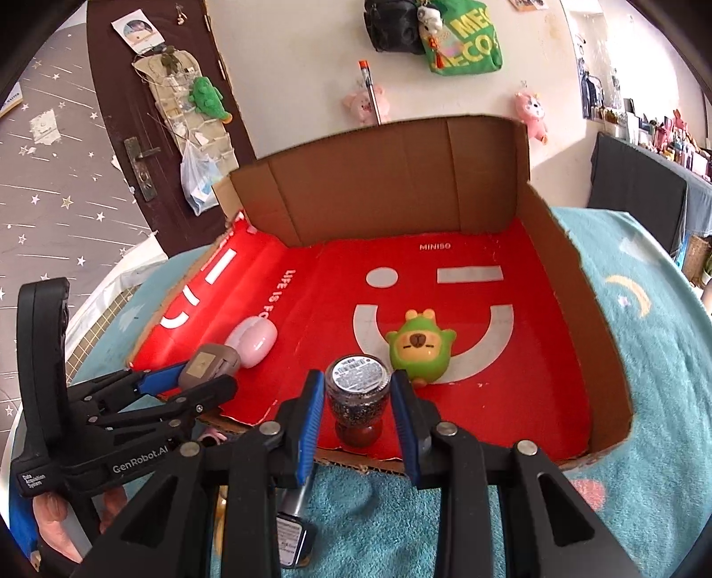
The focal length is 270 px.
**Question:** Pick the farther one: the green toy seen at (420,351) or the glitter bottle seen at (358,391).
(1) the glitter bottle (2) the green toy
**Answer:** 2

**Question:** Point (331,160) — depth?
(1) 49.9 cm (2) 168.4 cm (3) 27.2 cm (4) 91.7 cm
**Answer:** 3

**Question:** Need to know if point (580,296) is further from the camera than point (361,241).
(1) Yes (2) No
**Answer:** 2

